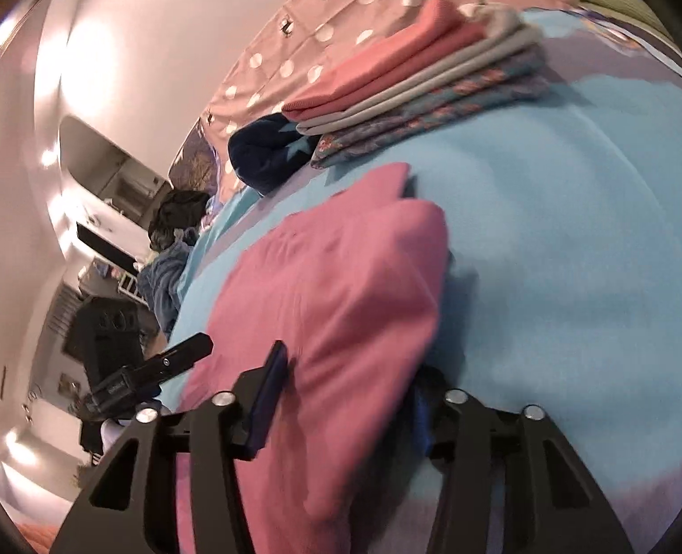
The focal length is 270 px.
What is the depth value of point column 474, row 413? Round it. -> 6 cm
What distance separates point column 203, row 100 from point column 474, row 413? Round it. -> 157 cm
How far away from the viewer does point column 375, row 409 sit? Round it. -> 8 cm
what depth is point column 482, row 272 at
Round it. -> 10 cm
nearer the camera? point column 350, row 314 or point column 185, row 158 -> point column 350, row 314
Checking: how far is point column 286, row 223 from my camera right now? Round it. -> 22 cm
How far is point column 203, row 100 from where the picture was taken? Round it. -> 106 cm
